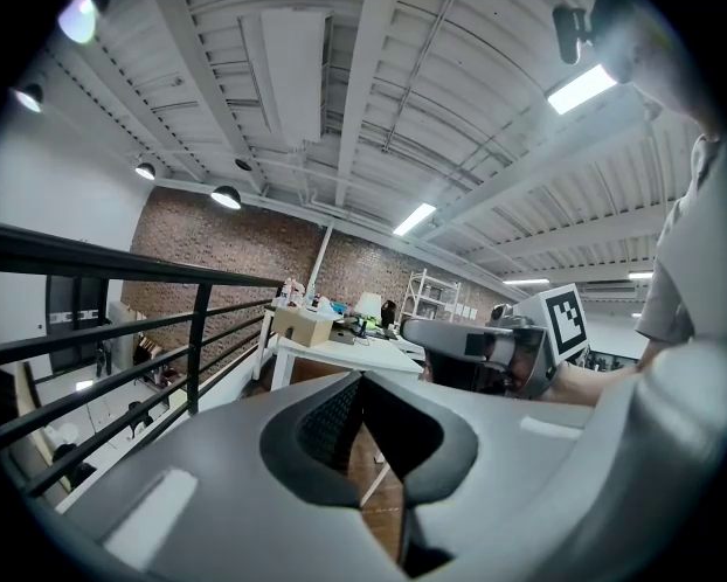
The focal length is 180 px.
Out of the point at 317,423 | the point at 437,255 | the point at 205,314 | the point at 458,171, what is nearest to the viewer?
the point at 317,423

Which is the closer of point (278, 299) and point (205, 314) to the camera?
point (205, 314)

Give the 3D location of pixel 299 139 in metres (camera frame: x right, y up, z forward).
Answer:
(-0.774, 1.838, 1.682)

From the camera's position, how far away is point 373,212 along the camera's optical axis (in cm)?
381.5

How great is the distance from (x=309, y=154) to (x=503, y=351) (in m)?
3.317

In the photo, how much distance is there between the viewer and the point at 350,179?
278.4 centimetres

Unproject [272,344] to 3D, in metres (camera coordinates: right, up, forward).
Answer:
(-1.227, -0.727, 2.206)

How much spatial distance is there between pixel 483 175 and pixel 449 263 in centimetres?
279.1

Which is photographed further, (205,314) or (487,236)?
(487,236)

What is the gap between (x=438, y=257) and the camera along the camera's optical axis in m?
4.336

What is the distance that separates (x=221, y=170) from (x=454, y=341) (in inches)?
213.87

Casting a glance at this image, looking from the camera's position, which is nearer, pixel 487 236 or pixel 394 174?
pixel 394 174

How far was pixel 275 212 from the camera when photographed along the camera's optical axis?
357.6 cm

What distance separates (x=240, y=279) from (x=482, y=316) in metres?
5.727

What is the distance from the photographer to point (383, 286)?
408.2 cm

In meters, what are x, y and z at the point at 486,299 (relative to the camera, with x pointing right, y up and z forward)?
(3.712, -0.277, 4.719)

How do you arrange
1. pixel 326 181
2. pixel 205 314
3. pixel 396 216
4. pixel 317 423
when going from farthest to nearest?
pixel 396 216 → pixel 326 181 → pixel 205 314 → pixel 317 423

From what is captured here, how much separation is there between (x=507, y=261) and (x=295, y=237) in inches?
206.96

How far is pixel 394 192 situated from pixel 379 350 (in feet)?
9.125

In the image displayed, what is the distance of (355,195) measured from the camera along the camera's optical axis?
10.957 feet

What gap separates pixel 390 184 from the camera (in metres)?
2.678

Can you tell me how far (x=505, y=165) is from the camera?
149.8 cm

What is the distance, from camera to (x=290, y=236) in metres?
3.649
